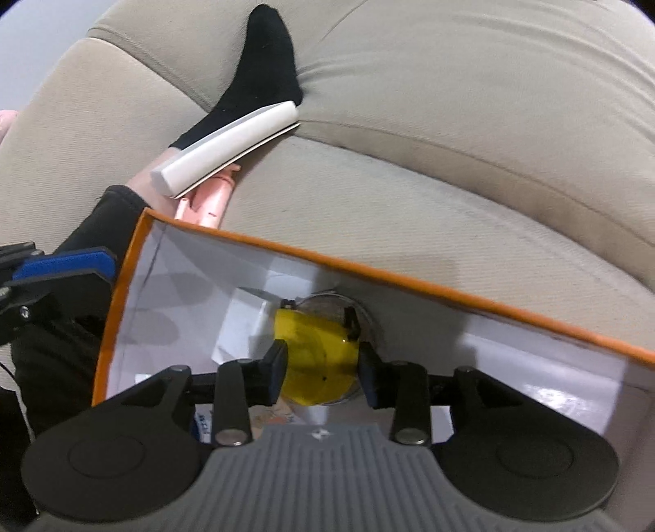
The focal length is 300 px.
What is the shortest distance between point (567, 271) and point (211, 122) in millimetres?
347

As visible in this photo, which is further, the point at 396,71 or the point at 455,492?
the point at 396,71

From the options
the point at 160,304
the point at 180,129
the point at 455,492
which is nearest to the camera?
the point at 455,492

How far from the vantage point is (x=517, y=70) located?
17.8cm

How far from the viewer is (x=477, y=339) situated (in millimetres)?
150

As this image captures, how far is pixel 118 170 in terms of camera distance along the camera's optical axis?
27.5 cm

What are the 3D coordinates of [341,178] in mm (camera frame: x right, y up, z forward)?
(12, 75, 226)

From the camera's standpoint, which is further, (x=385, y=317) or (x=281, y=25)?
(x=281, y=25)

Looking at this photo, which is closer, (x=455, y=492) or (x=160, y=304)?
(x=455, y=492)

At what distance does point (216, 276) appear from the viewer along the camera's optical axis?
0.18m

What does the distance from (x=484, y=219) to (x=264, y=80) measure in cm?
29.1

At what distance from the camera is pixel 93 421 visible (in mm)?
49

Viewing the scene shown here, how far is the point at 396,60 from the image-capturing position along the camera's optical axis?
0.24 m

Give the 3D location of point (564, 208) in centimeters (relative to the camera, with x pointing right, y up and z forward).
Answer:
(16.3, 4.5, 15.4)

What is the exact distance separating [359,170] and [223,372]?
0.617 ft

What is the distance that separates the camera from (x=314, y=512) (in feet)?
0.12

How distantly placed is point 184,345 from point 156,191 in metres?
0.16

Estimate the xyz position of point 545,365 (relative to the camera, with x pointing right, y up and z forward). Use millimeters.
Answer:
(119, -49, 127)

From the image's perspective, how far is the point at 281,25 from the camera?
30.9cm

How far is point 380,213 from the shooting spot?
0.20m

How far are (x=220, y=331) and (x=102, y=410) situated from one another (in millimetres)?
144

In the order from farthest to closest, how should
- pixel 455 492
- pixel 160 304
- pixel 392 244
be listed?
pixel 392 244 > pixel 160 304 > pixel 455 492

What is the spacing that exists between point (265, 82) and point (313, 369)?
0.32 m
